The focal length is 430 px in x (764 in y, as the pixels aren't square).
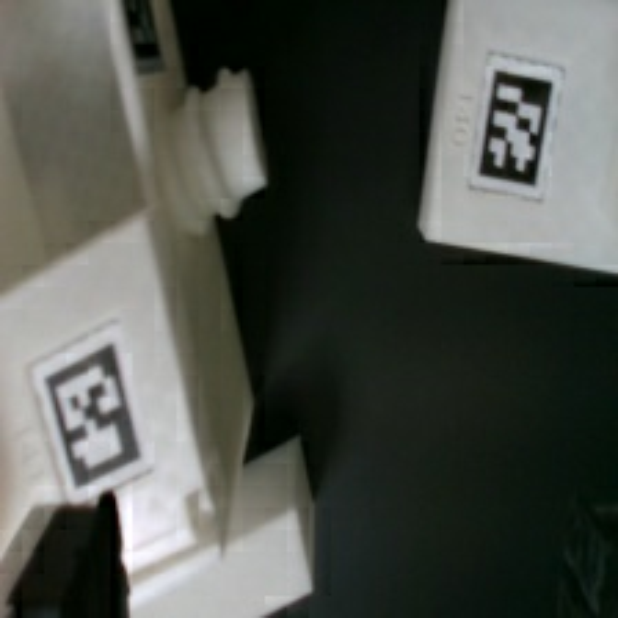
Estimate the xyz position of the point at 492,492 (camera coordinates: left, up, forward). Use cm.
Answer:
(-7.6, -4.5, 18.5)

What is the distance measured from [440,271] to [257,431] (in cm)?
8.1

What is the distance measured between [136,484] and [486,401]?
0.435 feet

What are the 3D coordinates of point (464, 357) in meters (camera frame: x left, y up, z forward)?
(-0.061, -0.012, 0.174)

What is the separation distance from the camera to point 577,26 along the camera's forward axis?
0.140 metres

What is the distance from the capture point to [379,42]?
6.04 inches

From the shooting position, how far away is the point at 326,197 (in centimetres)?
16.3

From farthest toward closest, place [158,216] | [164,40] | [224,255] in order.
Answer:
[224,255]
[164,40]
[158,216]

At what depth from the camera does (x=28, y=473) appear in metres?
0.117

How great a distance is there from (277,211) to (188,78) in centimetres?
4.1

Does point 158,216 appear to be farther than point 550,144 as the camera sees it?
No

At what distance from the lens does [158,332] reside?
0.363 ft

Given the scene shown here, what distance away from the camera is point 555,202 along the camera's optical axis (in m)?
0.150

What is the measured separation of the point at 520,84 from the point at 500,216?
0.025 metres

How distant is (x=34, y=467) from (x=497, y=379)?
0.526 ft

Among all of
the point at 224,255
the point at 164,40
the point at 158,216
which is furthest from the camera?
the point at 224,255

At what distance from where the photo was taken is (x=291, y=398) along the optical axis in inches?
6.98

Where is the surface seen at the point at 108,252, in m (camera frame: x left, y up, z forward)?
(0.050, 0.007, 0.107)

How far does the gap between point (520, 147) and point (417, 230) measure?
0.038 m

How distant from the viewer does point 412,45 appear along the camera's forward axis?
0.503 feet

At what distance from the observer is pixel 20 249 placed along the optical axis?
0.158 meters

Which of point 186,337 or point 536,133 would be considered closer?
point 186,337
